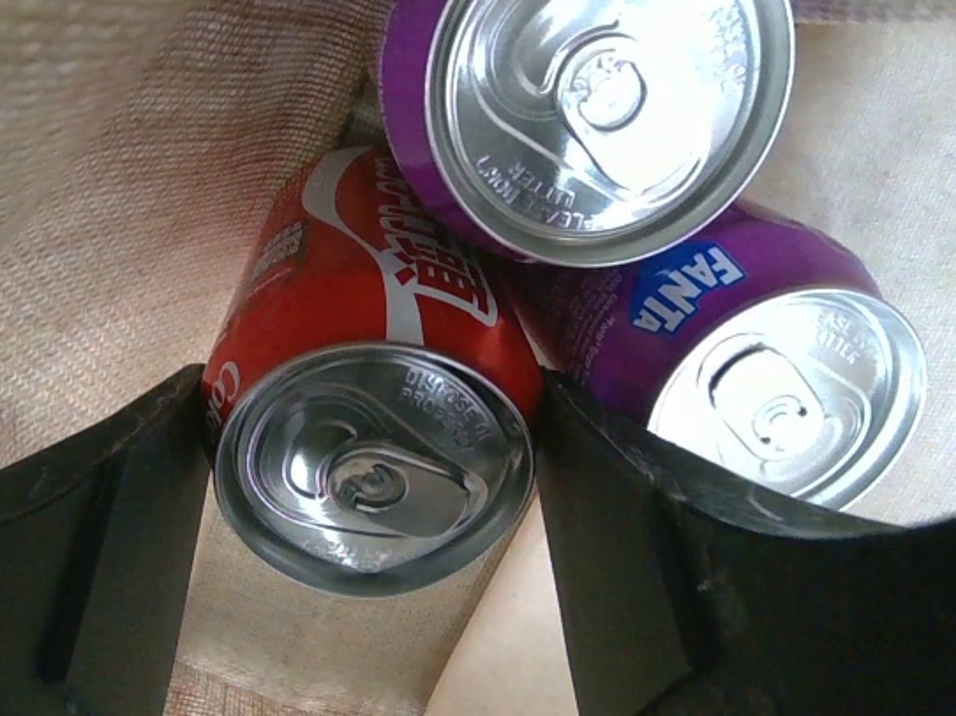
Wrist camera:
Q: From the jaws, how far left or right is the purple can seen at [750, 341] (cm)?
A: 6.6 cm right
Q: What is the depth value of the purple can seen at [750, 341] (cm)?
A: 11.9 cm
